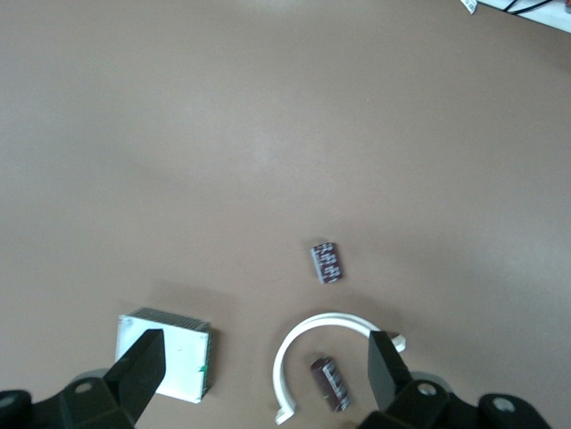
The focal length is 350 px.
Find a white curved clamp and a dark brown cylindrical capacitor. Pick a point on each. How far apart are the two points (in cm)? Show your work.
White curved clamp: pixel (358, 323), depth ≈ 43.2 cm
Dark brown cylindrical capacitor: pixel (324, 368), depth ≈ 43.9 cm
Offset across the image ≈ 7.2 cm
Depth offset = 43.9 − 43.2 = 0.7 cm
Total distance = √(offset across the image² + depth offset²) = √(7.2² + 0.7²) = 7.2 cm
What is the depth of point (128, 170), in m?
0.498
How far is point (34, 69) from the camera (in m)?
0.517
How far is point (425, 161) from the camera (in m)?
0.424
